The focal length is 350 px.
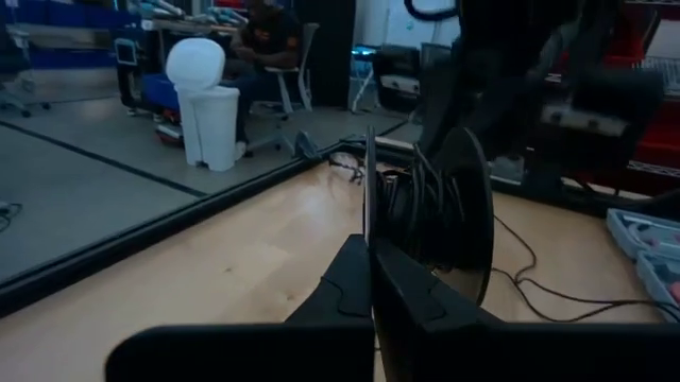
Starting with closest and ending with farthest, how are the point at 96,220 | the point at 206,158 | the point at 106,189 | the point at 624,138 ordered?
the point at 624,138, the point at 96,220, the point at 106,189, the point at 206,158

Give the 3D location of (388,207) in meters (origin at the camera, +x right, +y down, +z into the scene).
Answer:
(0.018, 0.005, 0.134)

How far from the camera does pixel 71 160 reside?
97.76 inches

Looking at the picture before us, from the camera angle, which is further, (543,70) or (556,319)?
(556,319)

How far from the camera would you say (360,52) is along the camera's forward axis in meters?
4.771

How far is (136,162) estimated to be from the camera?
8.439 ft

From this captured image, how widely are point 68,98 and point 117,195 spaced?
3.015 m

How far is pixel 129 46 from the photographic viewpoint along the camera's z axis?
126.24 inches

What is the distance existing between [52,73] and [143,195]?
12.070 ft

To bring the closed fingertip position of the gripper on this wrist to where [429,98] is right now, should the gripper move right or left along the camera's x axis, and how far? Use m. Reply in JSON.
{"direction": "right", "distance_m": 0.053}

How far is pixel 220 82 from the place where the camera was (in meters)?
2.555

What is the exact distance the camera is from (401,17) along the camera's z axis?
443.3cm

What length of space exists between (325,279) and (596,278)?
410mm

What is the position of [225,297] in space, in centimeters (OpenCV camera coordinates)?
(-10.0, 8.9, 29.3)

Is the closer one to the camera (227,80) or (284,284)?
(284,284)

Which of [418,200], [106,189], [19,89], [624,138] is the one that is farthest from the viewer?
[19,89]

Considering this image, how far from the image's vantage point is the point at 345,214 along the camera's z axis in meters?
0.454

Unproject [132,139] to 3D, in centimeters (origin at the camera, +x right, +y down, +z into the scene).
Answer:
(-187.5, -48.6, 304.8)

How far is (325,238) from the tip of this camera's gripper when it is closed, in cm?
29.0

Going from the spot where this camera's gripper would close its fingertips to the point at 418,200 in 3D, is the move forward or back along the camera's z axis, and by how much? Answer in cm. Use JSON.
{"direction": "forward", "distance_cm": 2.5}

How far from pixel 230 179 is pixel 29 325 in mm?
2304

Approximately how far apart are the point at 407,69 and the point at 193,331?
0.269 meters

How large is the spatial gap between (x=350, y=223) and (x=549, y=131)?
0.259 m

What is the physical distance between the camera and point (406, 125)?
392.0cm

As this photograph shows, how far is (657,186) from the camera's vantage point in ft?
4.677

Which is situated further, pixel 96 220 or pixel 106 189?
pixel 106 189

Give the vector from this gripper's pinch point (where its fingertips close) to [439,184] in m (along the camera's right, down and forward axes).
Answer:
(0.029, -0.023, 0.029)
